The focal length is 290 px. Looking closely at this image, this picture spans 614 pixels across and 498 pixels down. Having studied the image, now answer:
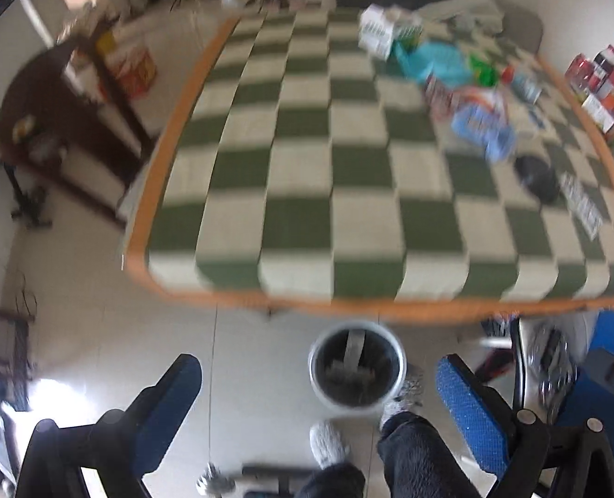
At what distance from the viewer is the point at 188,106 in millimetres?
377

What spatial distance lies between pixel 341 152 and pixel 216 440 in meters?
0.997

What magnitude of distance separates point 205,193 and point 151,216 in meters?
0.074

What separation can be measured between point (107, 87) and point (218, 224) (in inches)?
28.22

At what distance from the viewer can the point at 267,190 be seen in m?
0.306

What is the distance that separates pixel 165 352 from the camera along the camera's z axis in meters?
0.934

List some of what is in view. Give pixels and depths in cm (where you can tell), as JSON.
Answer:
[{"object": "blue pouch", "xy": [485, 130], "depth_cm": 31.0}, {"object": "black lid", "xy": [536, 177], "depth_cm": 30.3}, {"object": "white carton", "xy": [376, 32], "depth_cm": 37.6}, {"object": "teal bag", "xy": [436, 62], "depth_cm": 35.4}, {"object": "checkered table", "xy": [362, 283], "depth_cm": 28.2}, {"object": "blister pack", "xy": [583, 206]}]

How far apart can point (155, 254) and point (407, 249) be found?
10.63 inches

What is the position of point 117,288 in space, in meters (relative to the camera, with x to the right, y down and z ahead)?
(-0.829, 0.153, 1.039)

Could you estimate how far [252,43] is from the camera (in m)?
0.442

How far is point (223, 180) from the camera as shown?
31.5 centimetres

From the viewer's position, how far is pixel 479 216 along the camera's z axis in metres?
0.283

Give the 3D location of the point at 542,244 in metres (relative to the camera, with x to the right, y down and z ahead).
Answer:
(0.291, -0.013, 0.266)

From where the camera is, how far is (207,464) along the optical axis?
0.772 metres

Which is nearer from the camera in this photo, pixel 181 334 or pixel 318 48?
pixel 318 48

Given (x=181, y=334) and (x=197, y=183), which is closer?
(x=197, y=183)

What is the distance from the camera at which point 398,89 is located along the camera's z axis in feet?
1.203

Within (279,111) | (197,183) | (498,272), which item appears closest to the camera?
(498,272)
